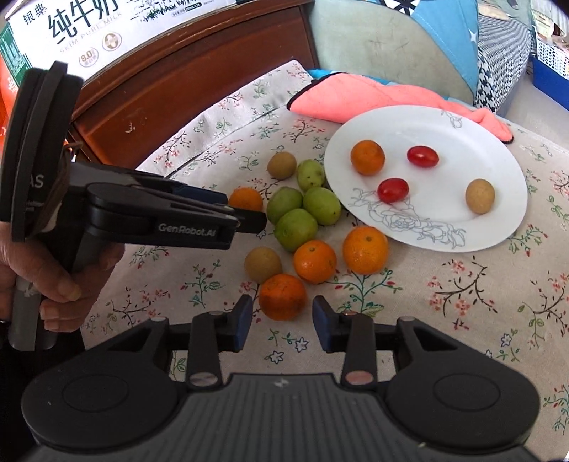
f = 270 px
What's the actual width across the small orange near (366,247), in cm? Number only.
3.1

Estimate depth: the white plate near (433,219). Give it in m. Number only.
0.185

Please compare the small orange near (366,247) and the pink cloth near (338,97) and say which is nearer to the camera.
small orange

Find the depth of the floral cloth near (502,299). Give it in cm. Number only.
13.6

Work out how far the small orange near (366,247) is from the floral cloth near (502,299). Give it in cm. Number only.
11.4

